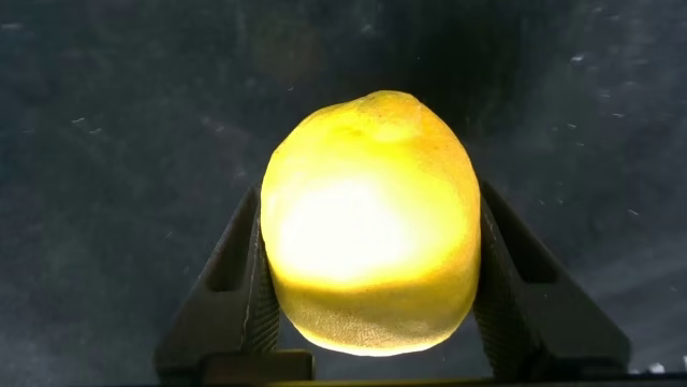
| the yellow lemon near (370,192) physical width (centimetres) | 5.5 |
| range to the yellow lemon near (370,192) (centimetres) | 7.7 |
